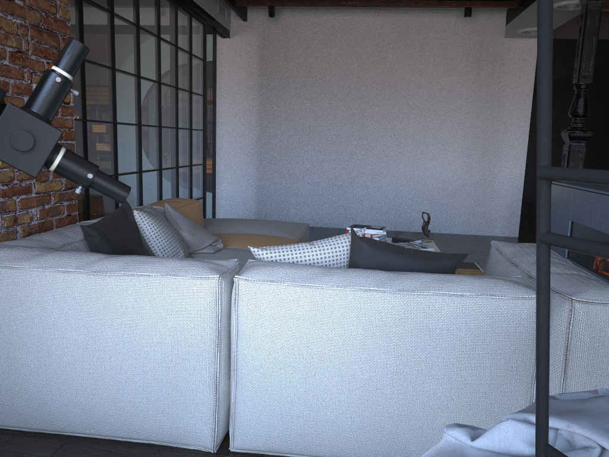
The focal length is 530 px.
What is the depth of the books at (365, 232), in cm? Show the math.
Opposite edges: (345, 231), (386, 232)
Physical span ≈ 29.9 cm
Apparent span = √((386 − 345)² + (232 − 231)²) = 41 px
Distance = focal length × physical span / apparent span = 530 × 29.9 / 41 = 386.5 cm
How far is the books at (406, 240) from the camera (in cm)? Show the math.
Opposite edges: (391, 239), (420, 239)
Physical span ≈ 21.1 cm
Apparent span = 420 − 391 = 29 px
Distance = focal length × physical span / apparent span = 530 × 21.1 / 29 = 385.6 cm
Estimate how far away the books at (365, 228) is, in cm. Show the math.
Opposite edges: (345, 228), (386, 227)
Physical span ≈ 29.9 cm
Apparent span = √((386 − 345)² + (228 − 227)²) = 41 px
Distance = focal length × physical span / apparent span = 530 × 29.9 / 41 = 386.5 cm
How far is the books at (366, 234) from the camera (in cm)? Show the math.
Opposite edges: (345, 232), (386, 234)
Physical span ≈ 30.3 cm
Apparent span = √((386 − 345)² + (234 − 232)²) = 41 px
Distance = focal length × physical span / apparent span = 530 × 30.3 / 41 = 391.7 cm
